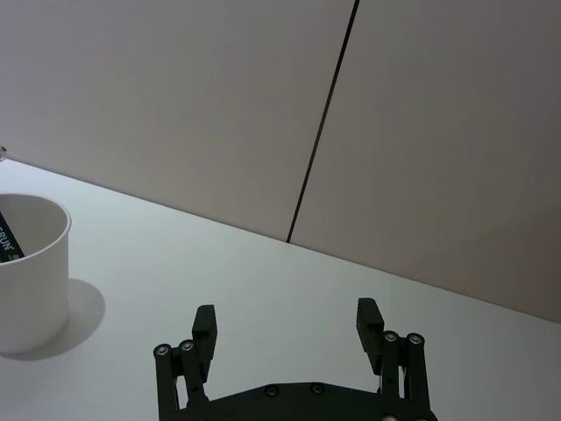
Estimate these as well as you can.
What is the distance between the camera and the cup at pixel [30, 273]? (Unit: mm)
Maybe 241 mm.
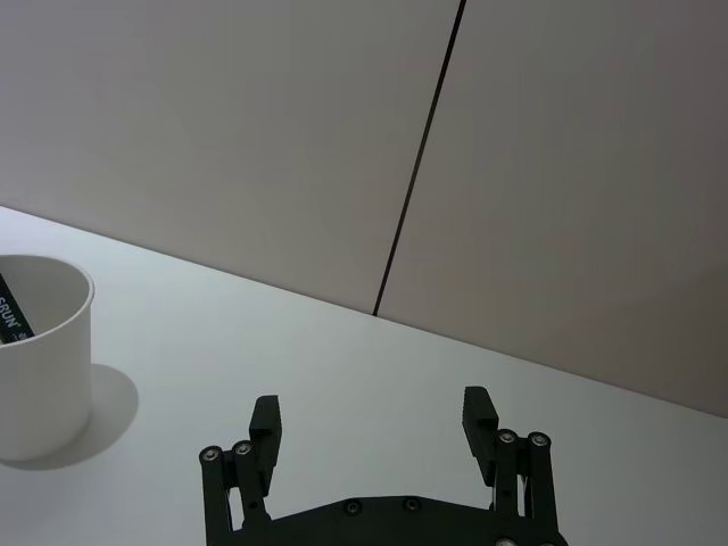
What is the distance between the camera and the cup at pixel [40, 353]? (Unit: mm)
Maybe 240 mm.
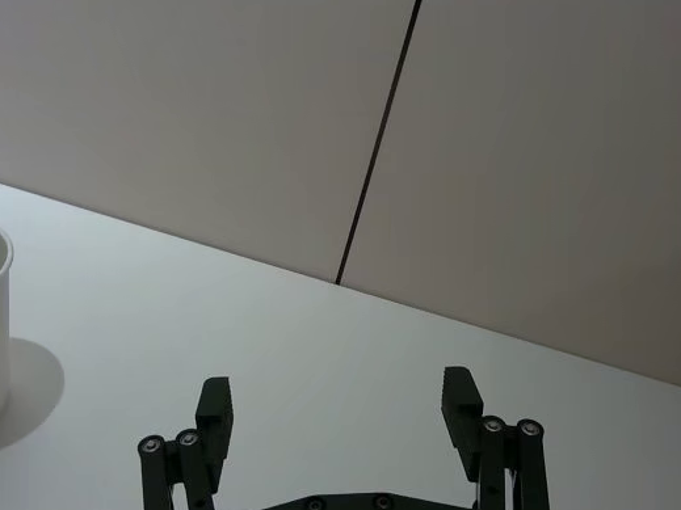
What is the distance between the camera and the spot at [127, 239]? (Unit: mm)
Maybe 477 mm.
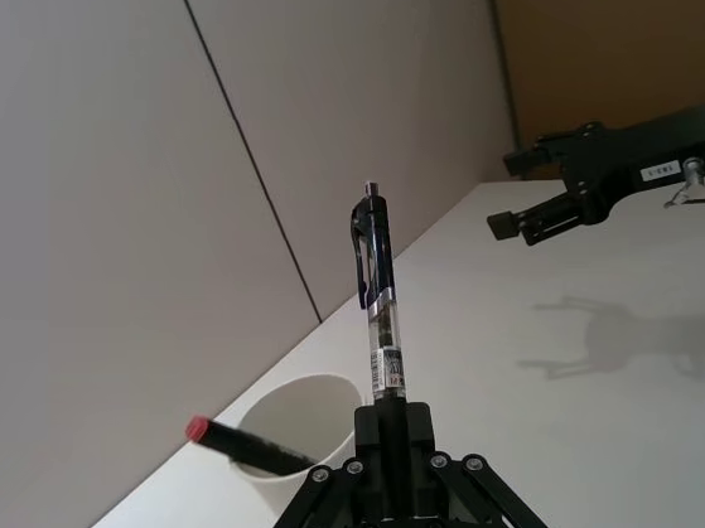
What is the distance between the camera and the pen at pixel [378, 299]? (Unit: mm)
Maybe 180 mm.
